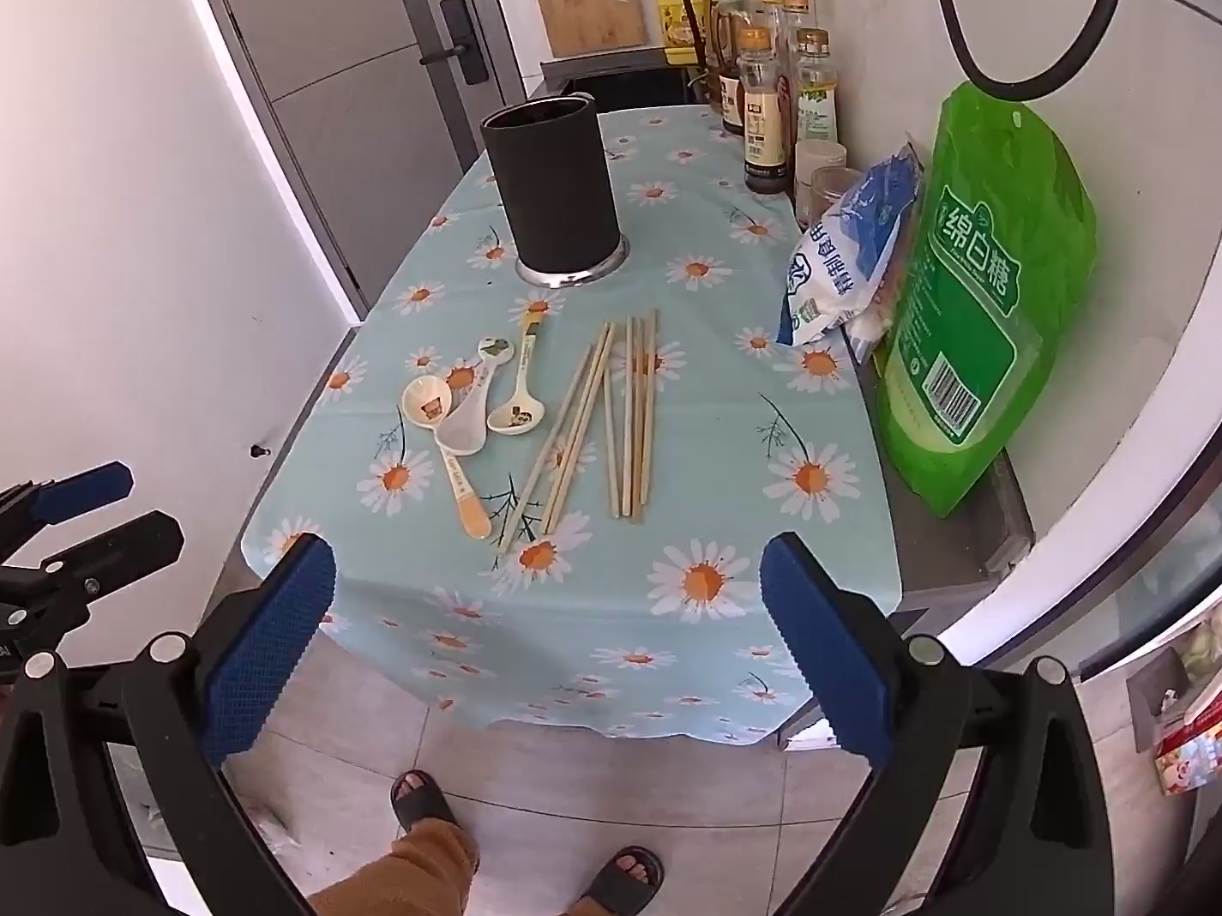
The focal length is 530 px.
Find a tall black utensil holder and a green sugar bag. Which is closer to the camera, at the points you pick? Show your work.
Tall black utensil holder: pixel (546, 152), depth ≈ 41.5 cm
Green sugar bag: pixel (970, 341), depth ≈ 20.7 cm
Depths: 20.7 < 41.5
Closer to the camera: green sugar bag
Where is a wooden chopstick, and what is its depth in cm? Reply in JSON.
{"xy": [527, 489], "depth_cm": 34.5}
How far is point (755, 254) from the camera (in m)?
0.47
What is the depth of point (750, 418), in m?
0.34
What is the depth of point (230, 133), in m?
1.40
